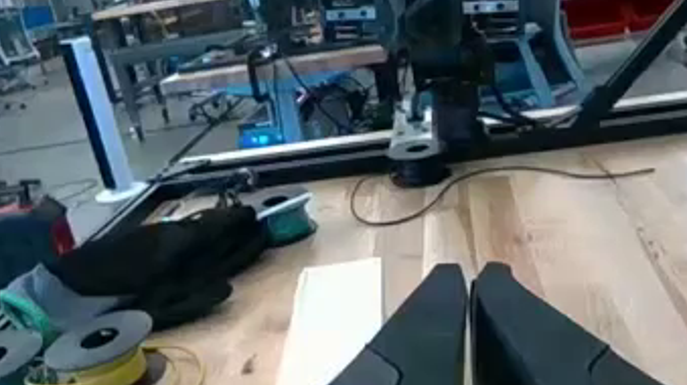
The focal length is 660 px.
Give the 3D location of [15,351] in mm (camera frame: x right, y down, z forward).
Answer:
(-217, 106, 460)

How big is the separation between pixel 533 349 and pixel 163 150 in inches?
163.22

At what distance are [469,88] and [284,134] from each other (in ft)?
5.871

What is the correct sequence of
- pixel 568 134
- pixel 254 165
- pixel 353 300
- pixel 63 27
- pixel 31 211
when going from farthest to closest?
pixel 63 27 > pixel 31 211 > pixel 254 165 > pixel 568 134 > pixel 353 300

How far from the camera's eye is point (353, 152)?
2.677ft

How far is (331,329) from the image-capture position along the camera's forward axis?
369 mm

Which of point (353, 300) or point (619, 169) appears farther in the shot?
point (619, 169)

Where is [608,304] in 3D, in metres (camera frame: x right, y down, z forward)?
(0.177, 0.075, 0.422)

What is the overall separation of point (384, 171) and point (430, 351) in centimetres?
69.4

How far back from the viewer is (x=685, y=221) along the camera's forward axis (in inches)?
19.94

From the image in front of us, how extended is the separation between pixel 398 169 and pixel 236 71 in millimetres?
1690

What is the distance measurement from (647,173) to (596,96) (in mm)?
135

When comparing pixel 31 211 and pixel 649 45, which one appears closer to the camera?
pixel 649 45

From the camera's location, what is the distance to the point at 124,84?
4406 millimetres

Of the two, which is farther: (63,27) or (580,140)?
(63,27)

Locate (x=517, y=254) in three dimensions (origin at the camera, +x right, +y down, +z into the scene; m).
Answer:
(0.139, 0.049, 0.514)

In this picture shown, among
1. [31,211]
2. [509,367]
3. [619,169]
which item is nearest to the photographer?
[509,367]

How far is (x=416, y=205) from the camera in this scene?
652 millimetres

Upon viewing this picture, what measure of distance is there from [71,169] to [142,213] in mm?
3545

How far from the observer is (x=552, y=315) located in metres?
0.083

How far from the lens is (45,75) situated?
17.592 ft

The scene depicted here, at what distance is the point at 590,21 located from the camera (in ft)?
11.986

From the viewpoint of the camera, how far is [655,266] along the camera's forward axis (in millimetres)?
455
